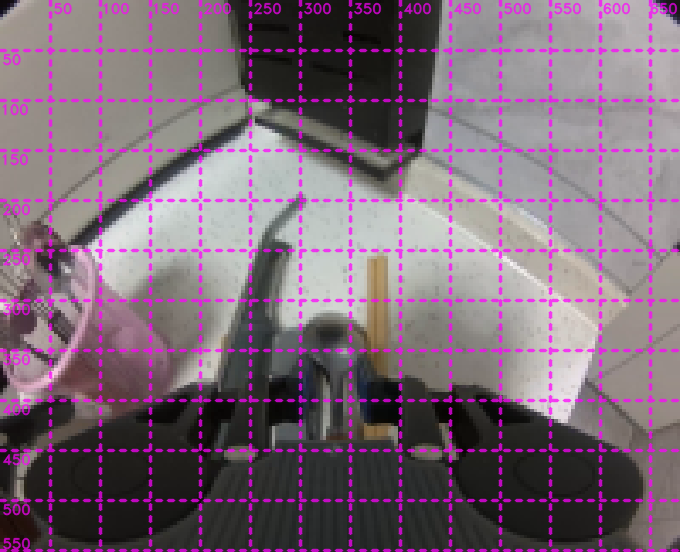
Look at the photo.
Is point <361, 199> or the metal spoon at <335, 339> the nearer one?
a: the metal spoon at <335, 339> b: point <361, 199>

a

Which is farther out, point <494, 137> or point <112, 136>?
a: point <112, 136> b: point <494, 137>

a

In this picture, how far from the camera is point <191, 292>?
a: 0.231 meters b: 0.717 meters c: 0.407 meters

a

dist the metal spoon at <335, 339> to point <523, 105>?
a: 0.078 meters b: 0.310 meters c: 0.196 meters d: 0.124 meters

c

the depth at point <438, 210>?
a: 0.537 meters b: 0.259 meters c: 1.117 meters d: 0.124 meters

b

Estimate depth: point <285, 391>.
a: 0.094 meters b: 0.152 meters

a

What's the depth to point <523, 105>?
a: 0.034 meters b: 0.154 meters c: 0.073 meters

b

